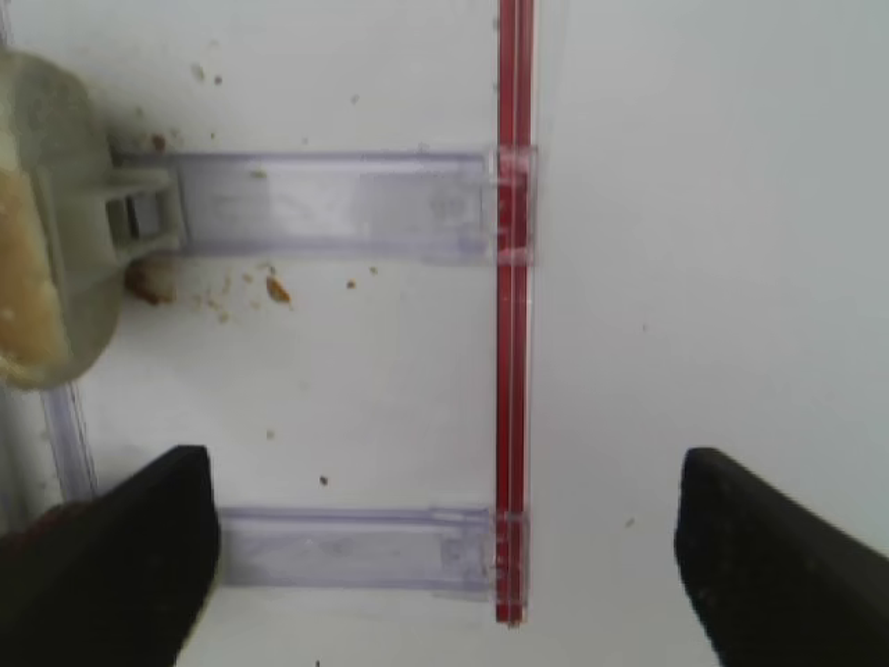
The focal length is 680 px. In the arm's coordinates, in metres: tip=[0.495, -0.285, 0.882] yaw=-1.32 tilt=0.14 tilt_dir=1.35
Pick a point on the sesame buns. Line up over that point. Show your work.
Sesame buns: at (34, 223)
Going straight down, the gripper lands at: (489, 305)
Offset right in the image ~ -0.096 m
Offset up in the image ~ 0.040 m
Image right, in the arm's axes = (cos(yaw), sin(yaw)) = (cos(-1.32), sin(-1.32)) = (0.248, -0.969)
Image up, in the arm's axes = (-sin(yaw), cos(yaw)) = (0.969, 0.248)
Move = offset right * image right + offset up * image up = -0.096 * (0.248, -0.969) + 0.040 * (0.969, 0.248) = (0.015, 0.103) m
Goal = tip + move = (0.495, -0.285) + (0.015, 0.103) = (0.510, -0.182) m
Length of the move = sqrt(0.015**2 + 0.103**2) = 0.104 m
Lined up already (within 0.02 m)? 0.104 >= 0.02, so no
